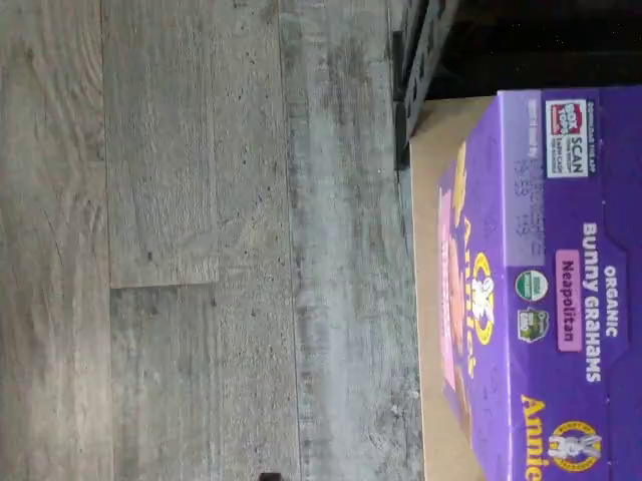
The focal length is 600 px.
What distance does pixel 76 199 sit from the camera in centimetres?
47.7

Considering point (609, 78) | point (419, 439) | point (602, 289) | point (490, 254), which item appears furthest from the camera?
point (419, 439)

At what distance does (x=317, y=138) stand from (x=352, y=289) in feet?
0.397

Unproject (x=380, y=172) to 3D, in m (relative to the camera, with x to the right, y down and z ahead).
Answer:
(0.040, -0.062, 0.472)

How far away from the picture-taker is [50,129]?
48.2 centimetres

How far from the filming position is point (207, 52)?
48.1cm

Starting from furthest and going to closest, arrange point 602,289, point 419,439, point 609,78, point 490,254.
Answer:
point 419,439, point 609,78, point 490,254, point 602,289

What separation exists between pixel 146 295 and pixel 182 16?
222mm

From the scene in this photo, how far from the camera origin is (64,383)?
1.536ft

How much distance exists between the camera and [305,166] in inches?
18.64

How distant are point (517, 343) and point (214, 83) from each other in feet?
1.188

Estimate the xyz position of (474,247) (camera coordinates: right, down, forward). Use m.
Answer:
(0.057, -0.002, 0.237)

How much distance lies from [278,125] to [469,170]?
256 millimetres

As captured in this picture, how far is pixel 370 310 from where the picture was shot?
46.6 cm

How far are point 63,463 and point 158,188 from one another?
0.222 meters

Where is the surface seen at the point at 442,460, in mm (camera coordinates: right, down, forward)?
(73, 134, 390)

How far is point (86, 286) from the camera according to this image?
1.551 ft

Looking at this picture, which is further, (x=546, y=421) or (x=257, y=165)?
(x=257, y=165)

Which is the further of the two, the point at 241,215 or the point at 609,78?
the point at 241,215

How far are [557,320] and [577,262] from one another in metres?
0.019

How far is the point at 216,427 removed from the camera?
46.2 centimetres

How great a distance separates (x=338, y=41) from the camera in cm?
47.9

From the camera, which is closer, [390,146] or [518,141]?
[518,141]
